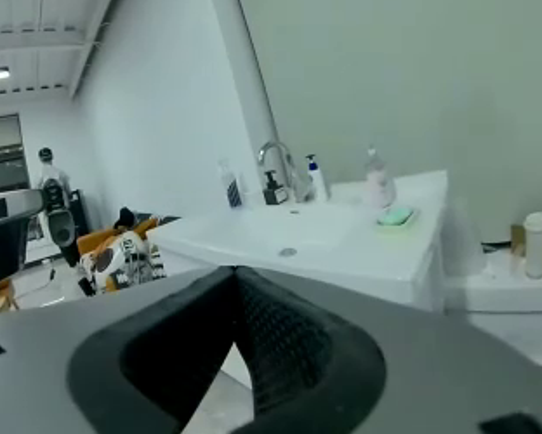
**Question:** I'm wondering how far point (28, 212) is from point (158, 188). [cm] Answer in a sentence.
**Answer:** I'd say 195 centimetres.

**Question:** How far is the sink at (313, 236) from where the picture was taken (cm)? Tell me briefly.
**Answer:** Depth: 69 centimetres.

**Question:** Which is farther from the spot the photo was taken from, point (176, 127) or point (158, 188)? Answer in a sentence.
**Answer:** I'd go with point (158, 188).

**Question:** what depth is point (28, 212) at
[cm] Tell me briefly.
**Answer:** 21 centimetres or so.

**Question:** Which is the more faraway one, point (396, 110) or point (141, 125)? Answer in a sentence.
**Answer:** That would be point (141, 125).

